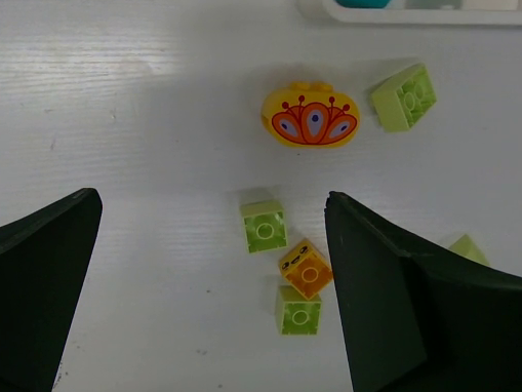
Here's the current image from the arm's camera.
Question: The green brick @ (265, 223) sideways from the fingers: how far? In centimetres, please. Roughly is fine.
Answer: right by 4 cm

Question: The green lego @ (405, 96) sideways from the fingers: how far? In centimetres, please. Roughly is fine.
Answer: right by 13 cm

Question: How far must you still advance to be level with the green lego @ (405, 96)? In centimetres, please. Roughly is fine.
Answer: 13 cm

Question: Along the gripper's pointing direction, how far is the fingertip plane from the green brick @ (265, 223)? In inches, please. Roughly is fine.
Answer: 3 in

